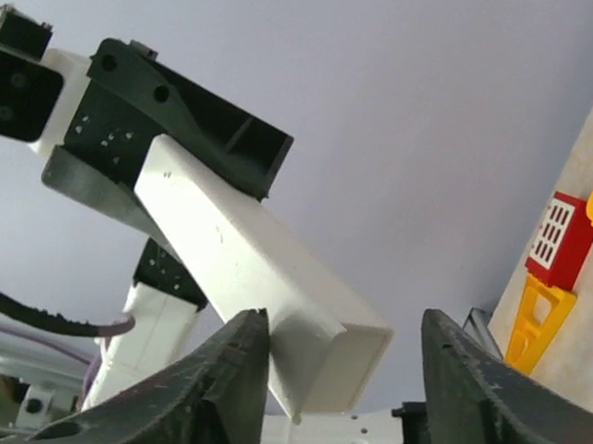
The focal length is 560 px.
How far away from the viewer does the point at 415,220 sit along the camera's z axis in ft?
2.554

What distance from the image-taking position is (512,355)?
0.637 m

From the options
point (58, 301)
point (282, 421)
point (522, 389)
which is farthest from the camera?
point (58, 301)

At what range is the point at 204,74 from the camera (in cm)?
72.9

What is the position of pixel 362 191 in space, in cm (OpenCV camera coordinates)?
(9.3, -4.2, 76.8)

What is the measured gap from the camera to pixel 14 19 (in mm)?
290

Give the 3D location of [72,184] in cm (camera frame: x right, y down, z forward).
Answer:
(-10.6, -1.8, 28.0)

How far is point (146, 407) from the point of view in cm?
8.3

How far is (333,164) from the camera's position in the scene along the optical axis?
0.758 meters

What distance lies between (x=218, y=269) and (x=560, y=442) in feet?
0.434

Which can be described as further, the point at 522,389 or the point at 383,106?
the point at 383,106

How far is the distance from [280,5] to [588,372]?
544mm

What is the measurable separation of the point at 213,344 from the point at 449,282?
737 mm

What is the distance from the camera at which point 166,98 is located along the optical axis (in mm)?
260

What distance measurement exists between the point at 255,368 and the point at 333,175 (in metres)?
0.648

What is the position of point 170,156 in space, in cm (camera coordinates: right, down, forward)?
(-5.0, -2.6, 23.3)

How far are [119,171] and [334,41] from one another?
47.8cm

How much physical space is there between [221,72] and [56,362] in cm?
49.5

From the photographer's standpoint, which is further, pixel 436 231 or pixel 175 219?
pixel 436 231

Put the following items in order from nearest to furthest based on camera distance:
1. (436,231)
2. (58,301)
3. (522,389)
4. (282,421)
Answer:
(522,389)
(282,421)
(436,231)
(58,301)

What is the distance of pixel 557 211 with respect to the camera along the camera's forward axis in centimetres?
59.4

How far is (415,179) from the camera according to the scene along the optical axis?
759 millimetres

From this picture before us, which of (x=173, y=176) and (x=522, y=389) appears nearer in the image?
(x=522, y=389)
